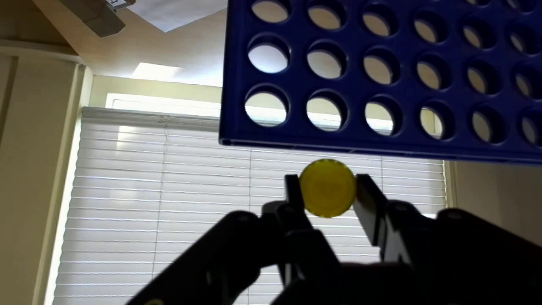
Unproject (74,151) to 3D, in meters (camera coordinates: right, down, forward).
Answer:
(-0.416, -0.009, 0.652)

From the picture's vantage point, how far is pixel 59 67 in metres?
0.672

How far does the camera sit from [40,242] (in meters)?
0.596

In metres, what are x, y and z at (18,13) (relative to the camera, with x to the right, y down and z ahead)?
(-0.545, -0.304, 0.668)

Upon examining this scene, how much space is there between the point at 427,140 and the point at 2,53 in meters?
0.838

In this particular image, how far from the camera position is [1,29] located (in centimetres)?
66.0

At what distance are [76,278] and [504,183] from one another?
1.008 m

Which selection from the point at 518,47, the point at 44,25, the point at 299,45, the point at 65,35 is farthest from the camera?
the point at 44,25

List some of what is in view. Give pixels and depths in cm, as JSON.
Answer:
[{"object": "yellow-green chip", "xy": [327, 188], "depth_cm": 15.9}]

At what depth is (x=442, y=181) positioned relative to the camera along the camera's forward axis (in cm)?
80.0

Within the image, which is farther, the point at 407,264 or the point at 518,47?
the point at 518,47

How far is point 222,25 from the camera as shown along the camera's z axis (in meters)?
0.469

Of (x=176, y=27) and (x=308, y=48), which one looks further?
(x=176, y=27)

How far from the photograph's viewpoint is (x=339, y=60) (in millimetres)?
190

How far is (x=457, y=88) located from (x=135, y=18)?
44.4 centimetres

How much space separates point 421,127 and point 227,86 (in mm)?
116

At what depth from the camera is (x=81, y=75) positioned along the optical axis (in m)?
0.687

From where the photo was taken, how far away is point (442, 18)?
0.200 m
